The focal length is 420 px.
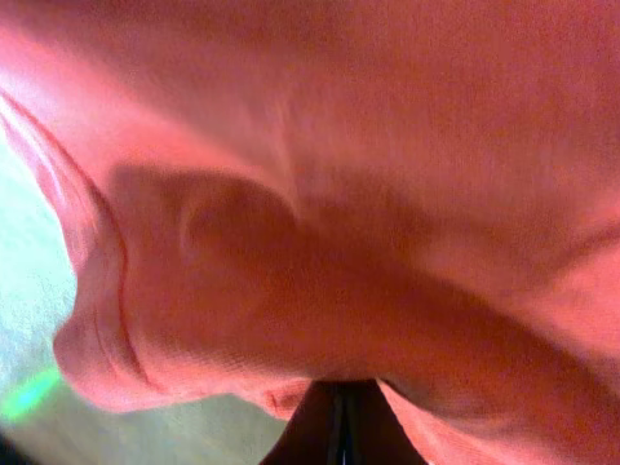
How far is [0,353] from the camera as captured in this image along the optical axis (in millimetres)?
207

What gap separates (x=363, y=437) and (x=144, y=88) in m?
0.082

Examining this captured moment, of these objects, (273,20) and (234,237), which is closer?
(273,20)

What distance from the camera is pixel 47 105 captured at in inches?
4.38

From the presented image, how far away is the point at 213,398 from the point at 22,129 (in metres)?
0.099

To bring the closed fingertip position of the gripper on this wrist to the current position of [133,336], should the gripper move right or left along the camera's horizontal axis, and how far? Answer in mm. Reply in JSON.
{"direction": "left", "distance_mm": 48}

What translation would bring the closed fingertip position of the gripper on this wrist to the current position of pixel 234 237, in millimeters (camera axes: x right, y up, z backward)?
(-25, 33, -7)

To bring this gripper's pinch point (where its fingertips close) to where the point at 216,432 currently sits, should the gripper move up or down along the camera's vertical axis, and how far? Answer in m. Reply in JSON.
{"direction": "down", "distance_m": 0.036}

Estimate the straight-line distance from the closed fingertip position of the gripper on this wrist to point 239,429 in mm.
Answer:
66

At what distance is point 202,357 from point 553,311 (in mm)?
74

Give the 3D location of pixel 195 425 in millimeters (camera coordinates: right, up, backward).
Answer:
(-41, -70, -155)

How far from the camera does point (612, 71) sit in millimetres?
57

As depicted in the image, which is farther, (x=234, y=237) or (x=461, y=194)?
(x=234, y=237)

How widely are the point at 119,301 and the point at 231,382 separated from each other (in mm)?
35

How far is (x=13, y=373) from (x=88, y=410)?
0.050 m

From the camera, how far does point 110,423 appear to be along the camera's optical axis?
0.187m

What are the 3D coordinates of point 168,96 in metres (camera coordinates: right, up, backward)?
(-0.030, 0.029, -0.092)

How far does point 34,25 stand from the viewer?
0.326 ft

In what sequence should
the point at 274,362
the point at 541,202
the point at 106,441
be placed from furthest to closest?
the point at 106,441 > the point at 274,362 > the point at 541,202

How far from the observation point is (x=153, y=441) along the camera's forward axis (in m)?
0.176

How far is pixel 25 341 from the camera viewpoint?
190 millimetres

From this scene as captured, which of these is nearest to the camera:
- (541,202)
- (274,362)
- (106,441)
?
(541,202)

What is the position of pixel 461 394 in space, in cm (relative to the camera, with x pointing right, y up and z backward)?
(3.2, -3.4, -8.5)

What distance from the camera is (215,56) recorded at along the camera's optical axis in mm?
85

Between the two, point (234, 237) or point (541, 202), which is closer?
point (541, 202)

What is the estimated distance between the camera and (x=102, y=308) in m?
0.107
